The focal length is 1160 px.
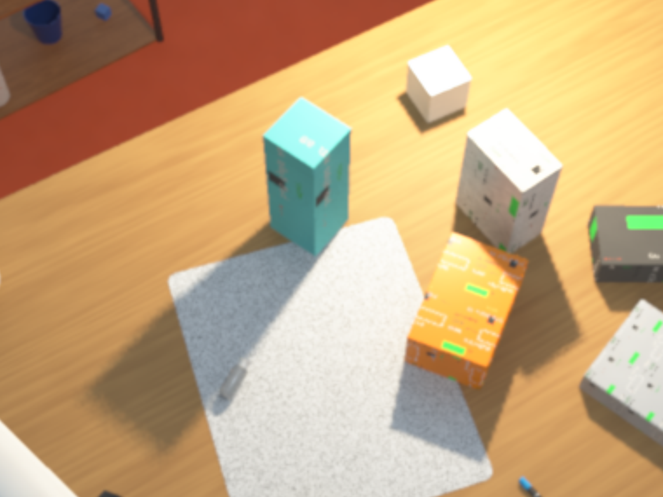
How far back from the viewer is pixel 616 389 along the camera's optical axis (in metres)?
1.302

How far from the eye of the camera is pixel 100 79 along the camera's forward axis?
106.87 inches

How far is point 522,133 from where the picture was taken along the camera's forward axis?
133.9 cm

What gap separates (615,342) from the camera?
4.369 ft

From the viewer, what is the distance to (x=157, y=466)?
1.293m

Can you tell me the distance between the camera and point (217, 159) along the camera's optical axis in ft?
4.917

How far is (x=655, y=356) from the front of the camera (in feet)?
4.340

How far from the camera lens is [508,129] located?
134.1cm

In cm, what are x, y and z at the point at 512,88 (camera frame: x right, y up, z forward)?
(24.4, 21.7, 156.0)

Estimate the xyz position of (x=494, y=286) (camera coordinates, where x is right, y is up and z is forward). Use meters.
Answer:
(0.188, -0.044, 1.330)

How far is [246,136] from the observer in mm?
1517

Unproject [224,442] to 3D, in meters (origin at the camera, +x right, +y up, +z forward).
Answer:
(-0.120, -0.217, 1.306)
